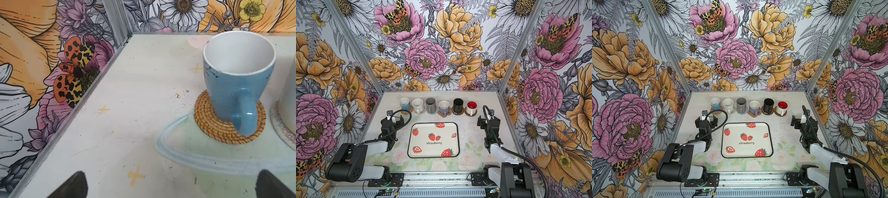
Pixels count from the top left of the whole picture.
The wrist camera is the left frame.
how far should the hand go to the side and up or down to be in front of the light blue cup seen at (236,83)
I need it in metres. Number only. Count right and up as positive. (0.070, 0.004)
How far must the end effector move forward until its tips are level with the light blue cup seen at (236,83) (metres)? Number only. 0.103
